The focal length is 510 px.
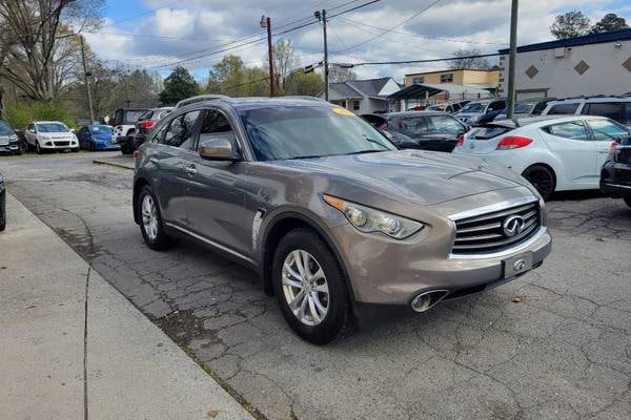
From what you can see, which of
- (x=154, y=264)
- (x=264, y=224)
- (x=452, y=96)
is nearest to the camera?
(x=264, y=224)

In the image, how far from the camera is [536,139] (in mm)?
8055

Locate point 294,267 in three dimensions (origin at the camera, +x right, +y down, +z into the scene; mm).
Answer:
(-144, 401, 3545)

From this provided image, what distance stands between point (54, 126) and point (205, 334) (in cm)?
2689

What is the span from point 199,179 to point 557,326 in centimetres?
318

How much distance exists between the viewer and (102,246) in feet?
21.0

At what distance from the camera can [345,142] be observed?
449 centimetres

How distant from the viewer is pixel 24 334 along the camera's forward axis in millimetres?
3785

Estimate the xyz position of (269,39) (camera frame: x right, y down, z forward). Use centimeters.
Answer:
(-289, -1079, 3195)

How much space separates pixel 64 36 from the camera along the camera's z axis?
140 feet

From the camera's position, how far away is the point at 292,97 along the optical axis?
539cm

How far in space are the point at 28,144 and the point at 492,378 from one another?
29575 mm

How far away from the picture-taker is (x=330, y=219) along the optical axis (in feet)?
10.3

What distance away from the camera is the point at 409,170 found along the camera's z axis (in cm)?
357

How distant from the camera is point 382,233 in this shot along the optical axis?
2.99m

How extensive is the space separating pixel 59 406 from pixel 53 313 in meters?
1.52

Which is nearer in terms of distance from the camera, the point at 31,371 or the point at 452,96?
the point at 31,371

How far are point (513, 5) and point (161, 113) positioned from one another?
11964mm

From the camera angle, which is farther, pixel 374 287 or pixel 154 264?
pixel 154 264

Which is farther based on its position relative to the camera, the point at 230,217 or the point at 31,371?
the point at 230,217

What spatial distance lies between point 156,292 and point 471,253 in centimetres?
291

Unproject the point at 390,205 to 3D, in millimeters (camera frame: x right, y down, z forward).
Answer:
(447, -28, 3012)

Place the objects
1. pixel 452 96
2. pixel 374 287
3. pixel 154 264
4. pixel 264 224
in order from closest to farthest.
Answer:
pixel 374 287
pixel 264 224
pixel 154 264
pixel 452 96
